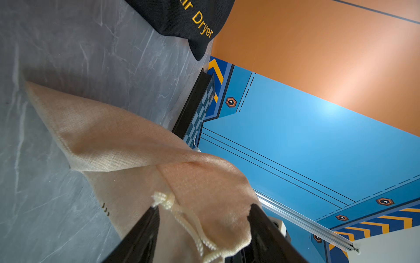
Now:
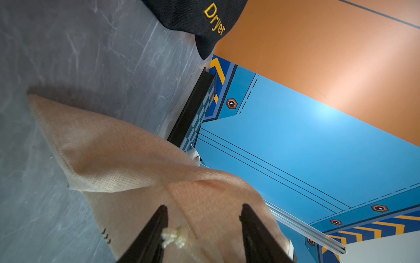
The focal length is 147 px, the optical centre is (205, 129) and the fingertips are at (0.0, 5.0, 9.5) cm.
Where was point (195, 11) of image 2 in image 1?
[184, 18]
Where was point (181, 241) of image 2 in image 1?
[169, 204]
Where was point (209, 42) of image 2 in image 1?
[200, 45]
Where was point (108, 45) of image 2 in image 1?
[112, 51]
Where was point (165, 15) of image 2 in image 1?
[159, 23]
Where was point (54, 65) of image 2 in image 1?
[70, 69]
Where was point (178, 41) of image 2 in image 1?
[174, 46]
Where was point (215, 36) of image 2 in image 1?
[204, 39]
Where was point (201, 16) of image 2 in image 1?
[189, 22]
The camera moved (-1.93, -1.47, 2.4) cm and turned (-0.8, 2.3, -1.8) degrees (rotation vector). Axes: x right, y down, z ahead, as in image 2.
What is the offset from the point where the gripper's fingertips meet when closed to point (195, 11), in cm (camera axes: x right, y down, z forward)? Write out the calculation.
Same point in image 1: (184, 18)
Lens distortion: small
Corrected for the turn = (184, 18) rotated by (0.8, -2.3, 1.8) degrees = (181, 13)
Shift in x = 181 − 195 = -14 px
Pixels from centre = 181 − 205 = -24 px
Depth = (focal length × move right − pixels from centre × move ahead) / shift = (147 × (-1.93) − (-24) × 2.4) / (-14) = (-283.71 − (-57.6)) / (-14) = -226.11 / (-14) = 16.2 cm
Right of the camera ≈ -1.1 cm
Down from the camera ≈ -12.2 cm
Offset = (right, down, depth) − fingertips = (-1.1, -12.2, 16.2) − (0.0, 5.0, 9.5) = (-1.1, -17.2, 6.7) cm
Is that point where the fingertips would close? no
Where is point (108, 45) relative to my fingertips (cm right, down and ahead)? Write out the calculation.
Same point in image 1: (112, 51)
Lens distortion: small
Corrected for the turn = (112, 51) rotated by (0.8, -2.3, 1.8) degrees = (105, 43)
Shift in x = 105 − 108 = -3 px, too small to triangulate
Estimated depth ≈ 13.8 cm
Right of the camera ≈ -9.1 cm
Down from the camera ≈ -7.4 cm
Offset = (right, down, depth) − fingertips = (-9.1, -7.4, 13.8) − (0.0, 5.0, 9.5) = (-9.1, -12.4, 4.3) cm
Is that point where the fingertips would close? no
